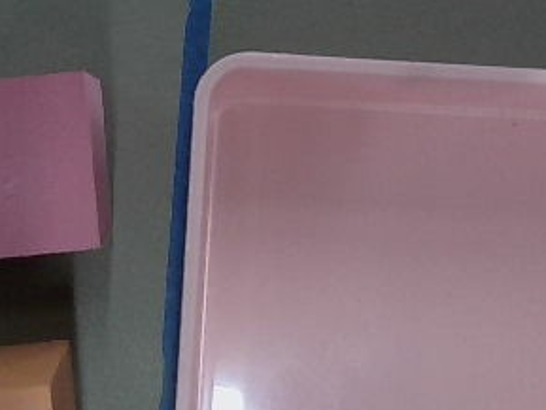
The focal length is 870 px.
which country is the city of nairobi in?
it's in kenya
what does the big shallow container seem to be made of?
plastic
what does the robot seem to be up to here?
it looks like it may be sorting or moving blocks around a tray, though nothing is being held in view.
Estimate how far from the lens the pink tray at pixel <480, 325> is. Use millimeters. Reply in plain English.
Its depth is about 367 millimeters.
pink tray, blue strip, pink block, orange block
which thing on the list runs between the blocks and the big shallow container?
strip
